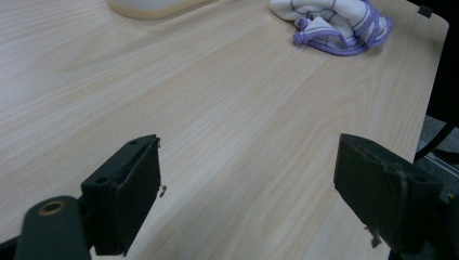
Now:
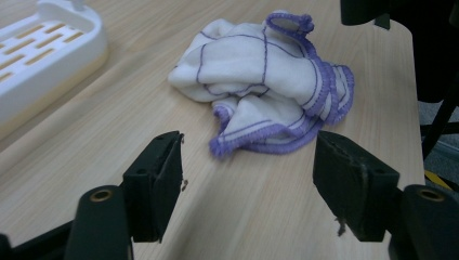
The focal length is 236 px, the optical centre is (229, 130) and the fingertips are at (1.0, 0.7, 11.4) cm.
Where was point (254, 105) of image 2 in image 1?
[324, 19]
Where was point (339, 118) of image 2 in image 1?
[376, 44]
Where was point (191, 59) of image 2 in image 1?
out of view
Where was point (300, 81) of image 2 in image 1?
[356, 8]
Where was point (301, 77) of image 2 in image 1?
[357, 6]
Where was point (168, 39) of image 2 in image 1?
out of view
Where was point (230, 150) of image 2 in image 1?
[306, 39]
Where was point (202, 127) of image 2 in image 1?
[287, 32]
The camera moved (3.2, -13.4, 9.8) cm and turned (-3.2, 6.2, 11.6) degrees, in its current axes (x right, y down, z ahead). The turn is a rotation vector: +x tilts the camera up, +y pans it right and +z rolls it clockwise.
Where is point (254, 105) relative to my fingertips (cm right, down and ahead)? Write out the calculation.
Same point in image 1: (324, 19)
Lens distortion: small
With the camera's turn undone = (324, 19) rotated by (3.2, -6.2, -11.6) degrees = (273, -8)
Disparity in y = -8 - 105 = -113 px
Pixels from centre = -8 - 130 = -138 px
Depth = (focal length × move down - pixels from centre × move ahead) / disparity = (236 × (-13.4) - (-138) × 9.8) / (-113) = (-3162.4 - (-1352.4)) / (-113) = -1810 / (-113) = 16.0 cm
Right of the camera = (x - centre x) × depth / focal length = (254 - 229) × 16.0 / 236 = 1.7 cm
Down from the camera = (y - centre y) × depth / focal length = (105 - 130) × 16.0 / 236 = -1.7 cm
Offset = (right, down, depth) - fingertips = (1.7, -1.7, 16.0) - (1.0, 0.7, 11.4) = (0.7, -2.4, 4.6) cm
Between the fingers? no
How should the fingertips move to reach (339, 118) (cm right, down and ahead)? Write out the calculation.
Same point in image 1: (376, 44)
Lens distortion: small
With the camera's turn undone = (376, 44) rotated by (3.2, -6.2, -11.6) degrees = (325, 9)
Disparity in y = 9 - 118 = -109 px
Pixels from centre = 9 - 130 = -121 px
Depth = (focal length × move down - pixels from centre × move ahead) / disparity = (236 × (-13.4) - (-121) × 9.8) / (-109) = (-3162.4 - (-1185.8)) / (-109) = -1976.6 / (-109) = 18.1 cm
Right of the camera = (x - centre x) × depth / focal length = (339 - 229) × 18.1 / 236 = 8.4 cm
Down from the camera = (y - centre y) × depth / focal length = (118 - 130) × 18.1 / 236 = -0.9 cm
Offset = (right, down, depth) - fingertips = (8.4, -0.9, 18.1) - (1.0, 0.7, 11.4) = (7.4, -1.6, 6.7) cm
Between the fingers? no
